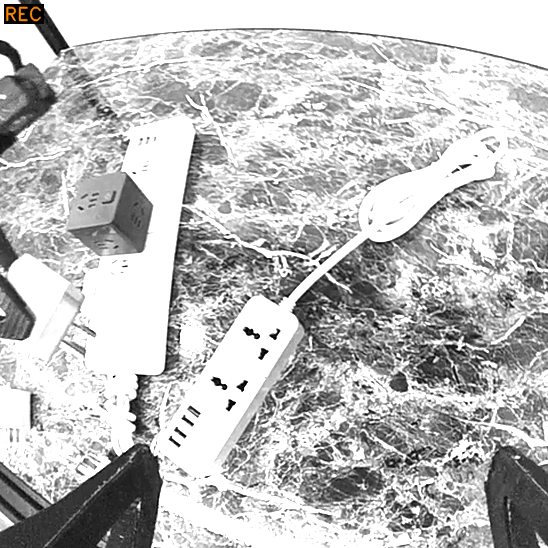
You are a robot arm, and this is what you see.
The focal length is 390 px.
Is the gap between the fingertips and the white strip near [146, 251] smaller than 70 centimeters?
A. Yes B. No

A

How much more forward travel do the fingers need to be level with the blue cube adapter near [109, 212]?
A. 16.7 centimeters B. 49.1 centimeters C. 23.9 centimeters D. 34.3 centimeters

C

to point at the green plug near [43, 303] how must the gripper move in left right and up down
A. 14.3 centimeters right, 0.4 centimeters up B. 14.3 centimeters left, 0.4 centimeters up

B

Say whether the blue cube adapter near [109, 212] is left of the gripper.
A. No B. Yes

B

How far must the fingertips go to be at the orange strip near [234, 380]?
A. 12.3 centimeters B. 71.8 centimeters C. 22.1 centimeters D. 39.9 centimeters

C

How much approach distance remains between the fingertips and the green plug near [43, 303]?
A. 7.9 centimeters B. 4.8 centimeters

A

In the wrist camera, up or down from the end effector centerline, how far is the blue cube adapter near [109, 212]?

0.4 centimeters up

